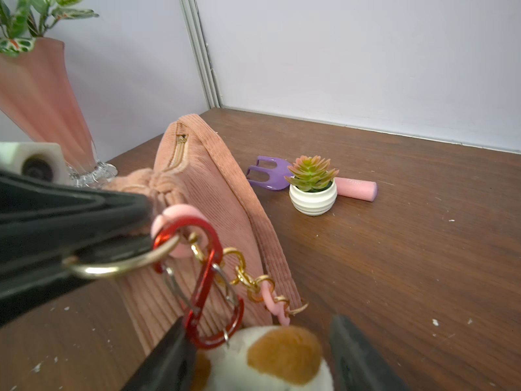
From the camera's view, to sweep the pink cylinder at 358,189 away from the gripper, do you sweep to the left?
=> no
In standard image coordinates, is the x value of the pink cylinder at 358,189 greater than half the image width?
=> yes
